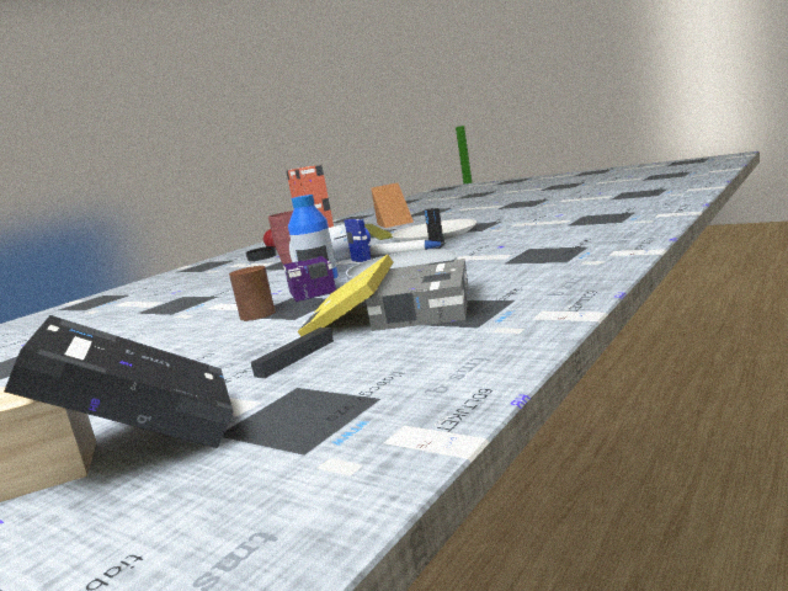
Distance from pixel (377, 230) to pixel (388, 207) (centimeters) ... 9.4
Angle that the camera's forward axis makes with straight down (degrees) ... 76
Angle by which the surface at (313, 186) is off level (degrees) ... 89
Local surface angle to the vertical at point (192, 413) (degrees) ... 0
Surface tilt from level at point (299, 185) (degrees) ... 89
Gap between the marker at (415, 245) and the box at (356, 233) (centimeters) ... 1.3
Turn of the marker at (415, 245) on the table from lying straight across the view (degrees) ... 20
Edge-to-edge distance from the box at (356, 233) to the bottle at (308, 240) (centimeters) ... 6.2
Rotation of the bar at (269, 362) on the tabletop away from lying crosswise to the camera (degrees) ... 54
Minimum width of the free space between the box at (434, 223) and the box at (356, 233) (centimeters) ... 10.0
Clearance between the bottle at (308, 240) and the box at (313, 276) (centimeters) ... 1.5
